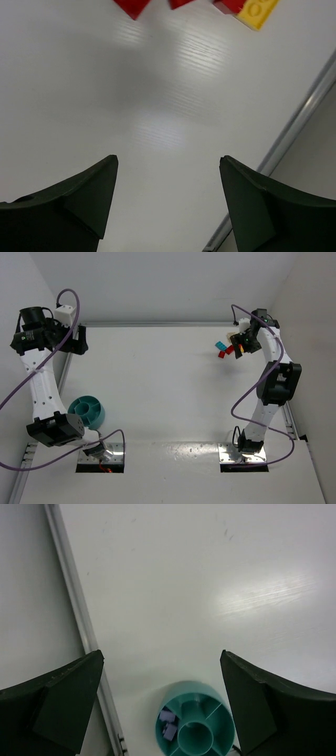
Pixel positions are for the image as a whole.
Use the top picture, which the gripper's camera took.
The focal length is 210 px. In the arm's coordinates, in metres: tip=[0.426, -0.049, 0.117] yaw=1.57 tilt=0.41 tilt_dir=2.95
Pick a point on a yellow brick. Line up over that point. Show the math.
Yellow brick: at (257, 12)
Where the gripper would land: (160, 100)
Gap right in the image ≈ 0.107 m
Gap up in the image ≈ 0.100 m
Image right, in the arm's axes = (cos(yaw), sin(yaw)) = (cos(1.57), sin(1.57)) = (0.001, 1.000)
Image up, in the arm's axes = (-sin(yaw), cos(yaw)) = (-1.000, 0.001)
Move = gap right × image right + gap up × image up = 0.107 × (0.001, 1.000) + 0.100 × (-1.000, 0.001) = (-0.100, 0.107) m
Target = tip + move = (0.426, -0.049) + (-0.100, 0.107) = (0.326, 0.058) m
Distance to move = √((-0.100)² + 0.107²) = 0.146 m
Already lined up (within 0.02 m)? 0.146 ≥ 0.02, so no
